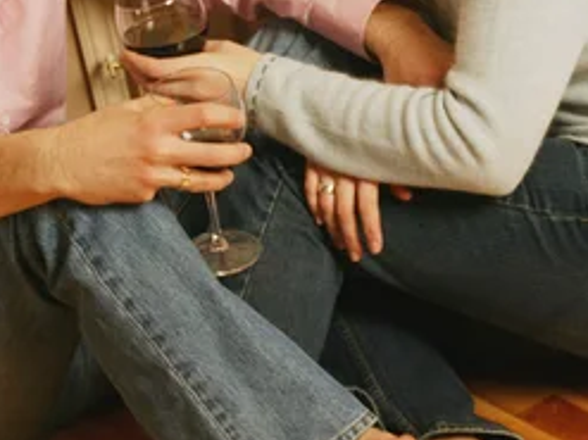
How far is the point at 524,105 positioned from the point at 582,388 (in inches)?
17.0

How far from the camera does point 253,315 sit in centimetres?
157

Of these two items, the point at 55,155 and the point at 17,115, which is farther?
the point at 17,115

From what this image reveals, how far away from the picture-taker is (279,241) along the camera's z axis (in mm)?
1738

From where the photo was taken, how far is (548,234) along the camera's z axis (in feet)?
5.59

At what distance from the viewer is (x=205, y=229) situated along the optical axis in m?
1.83

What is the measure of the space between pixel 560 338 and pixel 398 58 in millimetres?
337

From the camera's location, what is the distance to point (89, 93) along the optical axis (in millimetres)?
2134

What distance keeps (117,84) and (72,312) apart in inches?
20.3

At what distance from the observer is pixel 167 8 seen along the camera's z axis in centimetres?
170

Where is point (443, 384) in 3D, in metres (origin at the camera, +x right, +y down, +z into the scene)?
(0.16, 0.17, 1.80)

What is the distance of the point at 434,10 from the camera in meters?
1.91

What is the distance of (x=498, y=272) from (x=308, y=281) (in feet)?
0.63

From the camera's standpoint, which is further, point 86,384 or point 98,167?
point 86,384

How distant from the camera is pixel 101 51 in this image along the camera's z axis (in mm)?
2097

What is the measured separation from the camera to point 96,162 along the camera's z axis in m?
1.54

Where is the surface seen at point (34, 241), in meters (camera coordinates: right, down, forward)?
(-0.23, 0.02, 1.58)

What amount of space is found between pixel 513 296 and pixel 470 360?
0.84ft

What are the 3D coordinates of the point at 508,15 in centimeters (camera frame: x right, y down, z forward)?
(19, -19, 155)

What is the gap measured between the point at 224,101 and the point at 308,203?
0.20 meters
